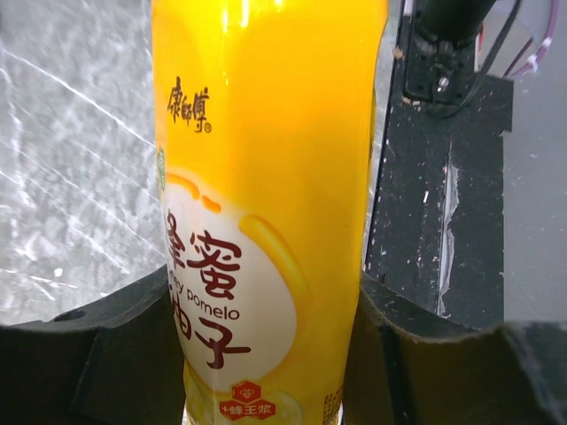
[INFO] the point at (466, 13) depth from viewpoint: 33 cm
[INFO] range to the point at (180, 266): 8 cm
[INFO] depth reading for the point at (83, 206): 31 cm
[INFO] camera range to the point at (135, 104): 35 cm
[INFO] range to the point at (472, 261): 30 cm
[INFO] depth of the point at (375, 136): 34 cm
